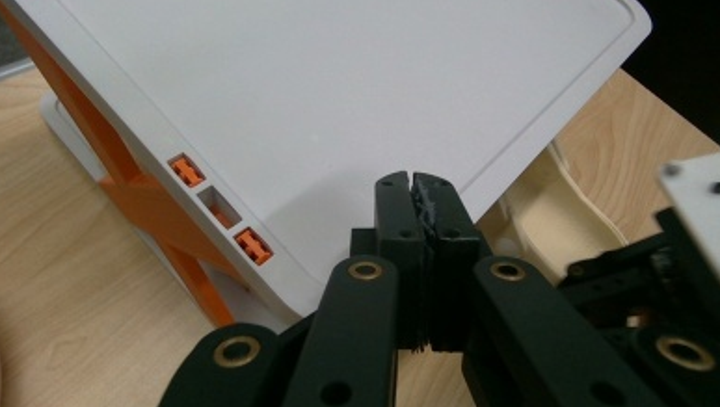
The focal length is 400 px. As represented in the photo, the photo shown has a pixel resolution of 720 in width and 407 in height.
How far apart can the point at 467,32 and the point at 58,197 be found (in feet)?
0.867

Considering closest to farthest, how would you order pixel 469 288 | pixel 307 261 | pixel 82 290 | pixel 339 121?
1. pixel 469 288
2. pixel 307 261
3. pixel 339 121
4. pixel 82 290

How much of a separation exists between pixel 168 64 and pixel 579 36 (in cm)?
17.1

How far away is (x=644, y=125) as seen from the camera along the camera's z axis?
0.450m

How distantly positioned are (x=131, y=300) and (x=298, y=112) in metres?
0.188

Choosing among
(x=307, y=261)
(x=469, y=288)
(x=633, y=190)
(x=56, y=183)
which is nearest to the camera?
(x=469, y=288)

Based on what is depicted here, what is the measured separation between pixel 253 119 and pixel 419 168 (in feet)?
0.164

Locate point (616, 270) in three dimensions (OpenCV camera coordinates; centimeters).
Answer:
(11.8, 3.1, 18.1)

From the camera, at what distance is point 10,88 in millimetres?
285

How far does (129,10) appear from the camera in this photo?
0.402ft

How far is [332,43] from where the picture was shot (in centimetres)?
13.9

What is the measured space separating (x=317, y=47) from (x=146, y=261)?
190mm

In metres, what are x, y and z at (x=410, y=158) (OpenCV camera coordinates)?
(0.015, -0.013, 0.120)

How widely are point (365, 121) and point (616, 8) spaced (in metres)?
0.165

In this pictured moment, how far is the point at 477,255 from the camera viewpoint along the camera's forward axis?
3.08 inches

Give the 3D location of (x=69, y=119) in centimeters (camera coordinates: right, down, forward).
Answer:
(-19.5, -5.6, 27.2)

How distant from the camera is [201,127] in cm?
11.2

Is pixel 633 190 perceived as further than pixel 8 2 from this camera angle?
Yes

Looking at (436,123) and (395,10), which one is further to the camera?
(395,10)

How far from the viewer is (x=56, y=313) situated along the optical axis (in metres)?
0.230

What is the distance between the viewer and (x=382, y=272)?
2.88 inches

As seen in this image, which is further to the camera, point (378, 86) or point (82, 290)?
point (82, 290)

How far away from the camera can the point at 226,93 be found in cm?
11.9
